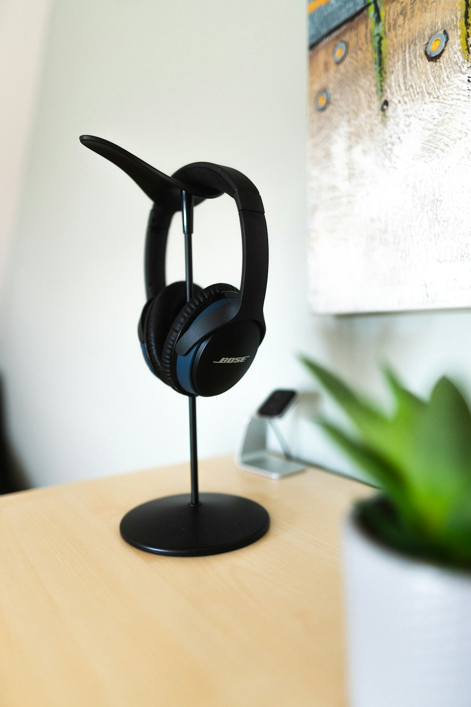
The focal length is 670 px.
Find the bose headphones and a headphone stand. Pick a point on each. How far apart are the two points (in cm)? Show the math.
Bose headphones: pixel (211, 311), depth ≈ 51.5 cm
Headphone stand: pixel (193, 510), depth ≈ 57.6 cm
Difference in the image plane ≈ 16.7 cm
Depth difference = 57.6 - 51.5 = 6.1 cm
Distance = √(difference in the image plane² + depth difference²) = √(16.7² + 6.1²) = 17.8 cm
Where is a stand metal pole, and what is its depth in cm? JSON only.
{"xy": [190, 294], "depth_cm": 56.4}
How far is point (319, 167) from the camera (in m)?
0.694
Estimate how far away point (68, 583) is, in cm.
47.0
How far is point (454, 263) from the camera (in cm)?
57.0
